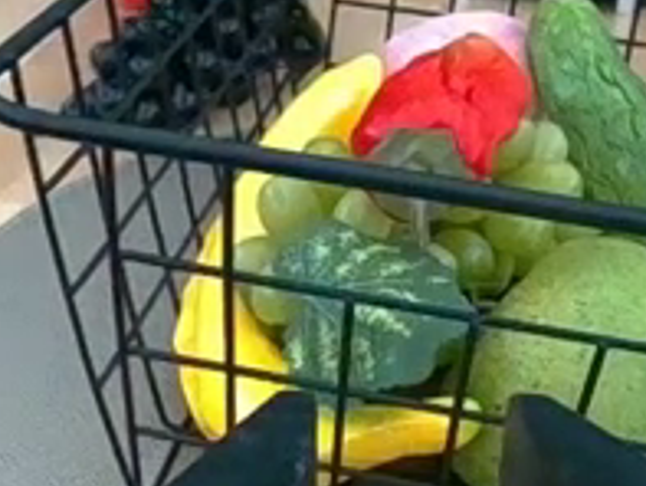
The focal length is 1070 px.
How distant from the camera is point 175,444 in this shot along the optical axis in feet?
1.03

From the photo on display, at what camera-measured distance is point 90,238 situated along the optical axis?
1.335 feet

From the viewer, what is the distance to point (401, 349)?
0.25m

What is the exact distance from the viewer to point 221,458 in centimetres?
8.8

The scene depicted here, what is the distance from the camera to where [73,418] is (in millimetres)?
326

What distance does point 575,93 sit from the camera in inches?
13.17

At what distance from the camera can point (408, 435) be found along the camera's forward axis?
25.9cm

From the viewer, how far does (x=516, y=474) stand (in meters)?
0.10

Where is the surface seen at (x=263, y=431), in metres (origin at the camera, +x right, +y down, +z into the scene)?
(-0.005, 0.017, 0.094)

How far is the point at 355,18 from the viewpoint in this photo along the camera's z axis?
556 mm
